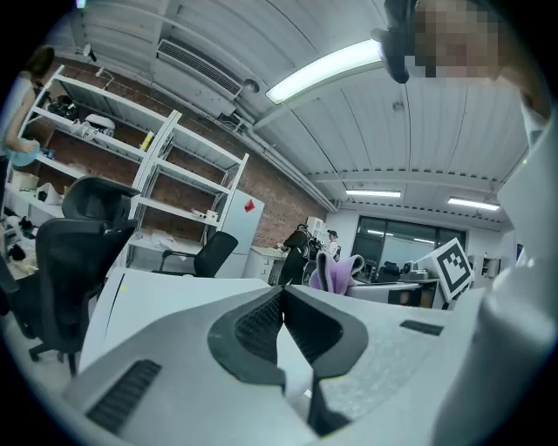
- Relative to the camera, is the cloth at (335,272) farther off than point (276,265)? Return a boolean.
- false
- How far apart are point (207,148) and the cloth at (335,272) in real space, point to point, in feet? A rough figure will do. Use a full sentence.
- Point (207,148) and the cloth at (335,272) are 6 feet apart.
- So how far away from us is point (299,158) in this picture, in feet? A rough figure will do. Use a full sentence.
- Relative to the camera, point (299,158) sits at a depth of 10 feet.
- Along the viewing direction, how far away is point (393,249), in feet? A rough figure will do. Use a full sentence.
- Point (393,249) has a depth from the camera of 11 feet.
- Which is more close to camera, point (343,129) or point (250,150)? Use a full sentence.
- Between point (343,129) and point (250,150), the one more in the foreground is point (343,129).
